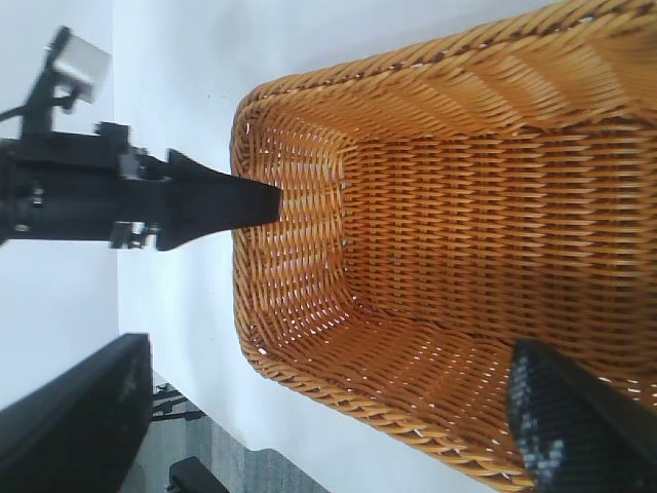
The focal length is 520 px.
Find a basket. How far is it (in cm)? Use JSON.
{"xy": [466, 175], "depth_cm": 30.7}
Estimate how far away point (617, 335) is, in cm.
25.3
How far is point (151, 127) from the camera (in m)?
0.60
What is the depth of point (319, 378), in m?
0.29
